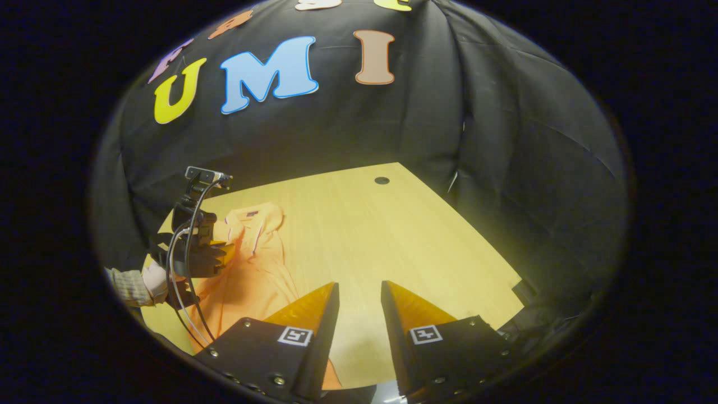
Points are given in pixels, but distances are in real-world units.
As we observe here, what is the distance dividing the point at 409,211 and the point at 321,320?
416 mm

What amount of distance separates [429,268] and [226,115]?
2.544ft

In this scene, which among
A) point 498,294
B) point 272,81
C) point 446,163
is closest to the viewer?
point 498,294

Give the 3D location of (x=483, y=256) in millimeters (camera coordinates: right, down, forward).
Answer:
(269, 124, 311)

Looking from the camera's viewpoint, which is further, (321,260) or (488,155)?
(488,155)

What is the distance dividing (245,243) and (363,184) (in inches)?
16.51

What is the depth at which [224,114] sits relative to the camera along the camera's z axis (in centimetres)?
40.4

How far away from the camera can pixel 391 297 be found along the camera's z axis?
0.376 feet

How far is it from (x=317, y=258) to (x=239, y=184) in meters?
0.54

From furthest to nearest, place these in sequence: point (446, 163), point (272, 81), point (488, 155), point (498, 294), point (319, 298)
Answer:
point (446, 163)
point (488, 155)
point (272, 81)
point (498, 294)
point (319, 298)

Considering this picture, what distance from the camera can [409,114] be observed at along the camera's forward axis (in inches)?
23.03

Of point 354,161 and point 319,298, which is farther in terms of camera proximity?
point 354,161

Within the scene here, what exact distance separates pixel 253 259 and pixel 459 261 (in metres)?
0.44

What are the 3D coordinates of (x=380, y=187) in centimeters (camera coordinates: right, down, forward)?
(6.6, -7.0, 58.4)

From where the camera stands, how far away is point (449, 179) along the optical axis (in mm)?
716

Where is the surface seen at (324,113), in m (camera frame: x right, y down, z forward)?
(-0.120, -0.360, 0.527)

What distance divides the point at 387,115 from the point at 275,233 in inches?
23.06

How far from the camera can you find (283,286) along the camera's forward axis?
277 millimetres

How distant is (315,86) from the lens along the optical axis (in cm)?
44.7

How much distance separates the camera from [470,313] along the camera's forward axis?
210mm

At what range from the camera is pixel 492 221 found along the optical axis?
22.33 inches

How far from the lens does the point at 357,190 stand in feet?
1.88

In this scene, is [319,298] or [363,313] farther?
[363,313]
